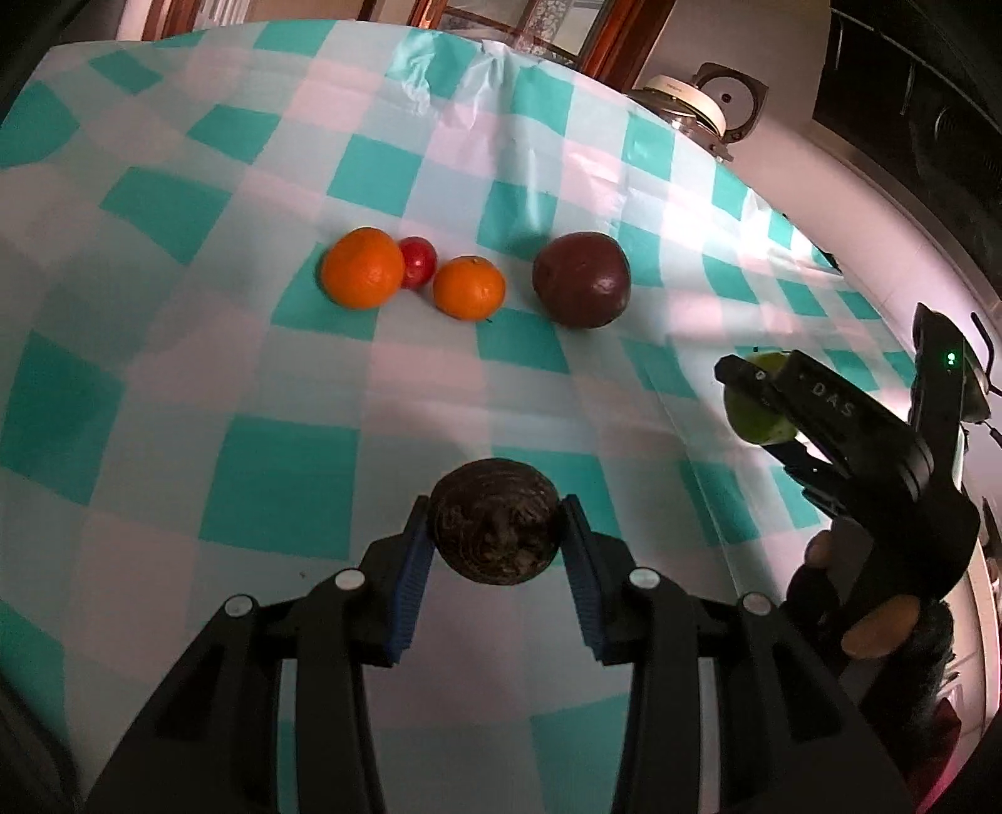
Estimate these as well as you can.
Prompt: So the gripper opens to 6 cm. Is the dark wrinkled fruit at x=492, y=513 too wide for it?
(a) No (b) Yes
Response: (a) No

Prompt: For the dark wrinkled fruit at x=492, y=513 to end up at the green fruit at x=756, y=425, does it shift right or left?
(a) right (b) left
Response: (a) right

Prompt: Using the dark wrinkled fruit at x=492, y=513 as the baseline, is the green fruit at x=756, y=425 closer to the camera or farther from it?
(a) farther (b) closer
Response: (a) farther

